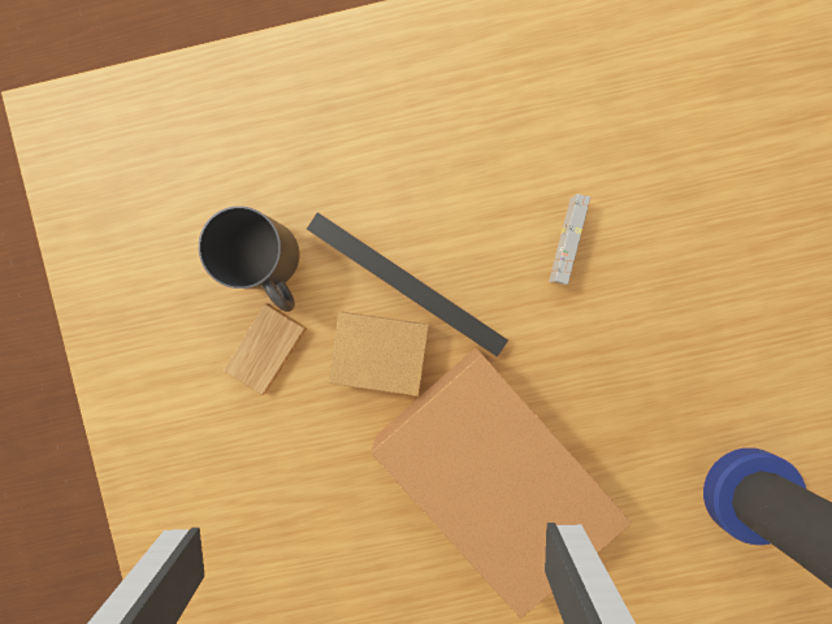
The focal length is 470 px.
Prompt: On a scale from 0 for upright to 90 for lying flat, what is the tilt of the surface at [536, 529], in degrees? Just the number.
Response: 90

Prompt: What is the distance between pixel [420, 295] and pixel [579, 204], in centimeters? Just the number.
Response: 17

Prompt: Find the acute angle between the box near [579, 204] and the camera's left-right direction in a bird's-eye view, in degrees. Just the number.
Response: 76

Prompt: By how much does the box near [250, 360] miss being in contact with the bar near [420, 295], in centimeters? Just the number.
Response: 8

